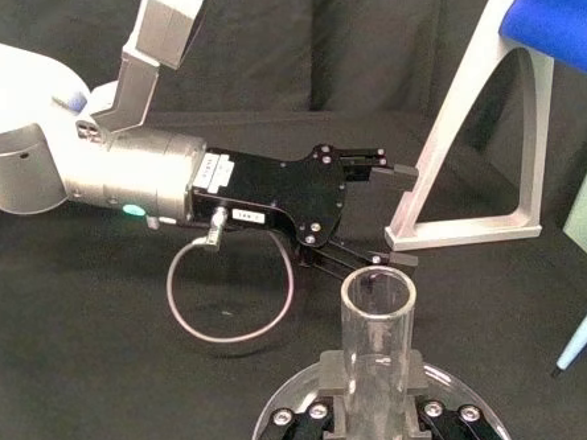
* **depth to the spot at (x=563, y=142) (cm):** 81.8
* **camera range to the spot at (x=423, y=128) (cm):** 76.0
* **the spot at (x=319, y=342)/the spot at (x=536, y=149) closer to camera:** spot at (x=319, y=342)
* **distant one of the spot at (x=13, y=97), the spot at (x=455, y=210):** spot at (x=455, y=210)
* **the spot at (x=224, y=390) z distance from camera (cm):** 35.3
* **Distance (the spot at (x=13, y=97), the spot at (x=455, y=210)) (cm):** 42.9
